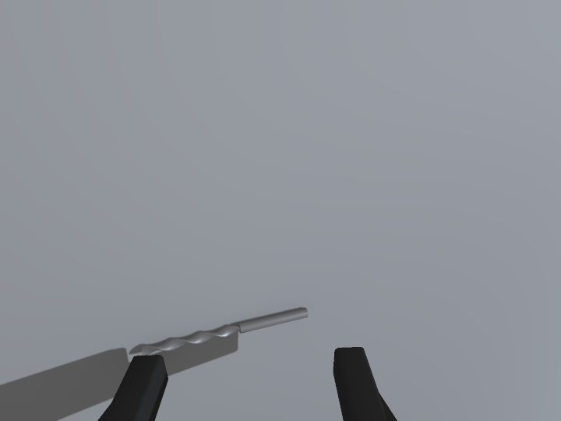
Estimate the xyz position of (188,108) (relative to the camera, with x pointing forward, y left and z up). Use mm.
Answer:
(85, 26, 28)

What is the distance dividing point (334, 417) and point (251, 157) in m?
0.174

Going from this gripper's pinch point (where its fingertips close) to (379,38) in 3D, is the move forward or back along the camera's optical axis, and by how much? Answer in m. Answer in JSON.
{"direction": "back", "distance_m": 0.019}

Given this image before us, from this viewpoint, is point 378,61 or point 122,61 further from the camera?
point 378,61

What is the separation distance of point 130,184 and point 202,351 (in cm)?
7.8

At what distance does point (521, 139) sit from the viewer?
0.131 meters

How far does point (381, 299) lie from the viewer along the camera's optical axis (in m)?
0.150

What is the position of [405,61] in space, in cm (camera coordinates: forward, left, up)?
(9.9, -4.1, 4.8)

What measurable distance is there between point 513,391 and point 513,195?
0.718 ft

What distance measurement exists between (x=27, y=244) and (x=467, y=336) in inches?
9.01

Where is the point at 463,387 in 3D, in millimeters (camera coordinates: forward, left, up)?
(226, -135, -131)

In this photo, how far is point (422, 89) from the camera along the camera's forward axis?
10.5 centimetres

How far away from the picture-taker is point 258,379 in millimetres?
147

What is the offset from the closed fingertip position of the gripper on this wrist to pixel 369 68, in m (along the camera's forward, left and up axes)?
(-0.016, -0.039, 0.101)

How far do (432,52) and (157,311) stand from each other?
0.131 m

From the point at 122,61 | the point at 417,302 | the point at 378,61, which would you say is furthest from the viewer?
the point at 417,302

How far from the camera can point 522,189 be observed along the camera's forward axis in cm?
14.6

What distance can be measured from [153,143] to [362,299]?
0.373 ft

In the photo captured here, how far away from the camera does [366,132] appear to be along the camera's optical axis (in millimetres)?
106

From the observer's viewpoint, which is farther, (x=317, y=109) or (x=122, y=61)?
(x=317, y=109)

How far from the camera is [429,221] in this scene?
136 mm

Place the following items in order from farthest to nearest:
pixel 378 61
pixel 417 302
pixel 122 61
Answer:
pixel 417 302
pixel 378 61
pixel 122 61

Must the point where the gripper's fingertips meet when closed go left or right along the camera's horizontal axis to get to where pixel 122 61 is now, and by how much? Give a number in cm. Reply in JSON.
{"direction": "left", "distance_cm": 2.8}

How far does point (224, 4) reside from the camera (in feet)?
0.253

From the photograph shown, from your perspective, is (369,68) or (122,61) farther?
(369,68)

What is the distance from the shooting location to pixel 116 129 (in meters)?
0.082

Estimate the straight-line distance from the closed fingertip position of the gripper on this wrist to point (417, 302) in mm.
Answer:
96
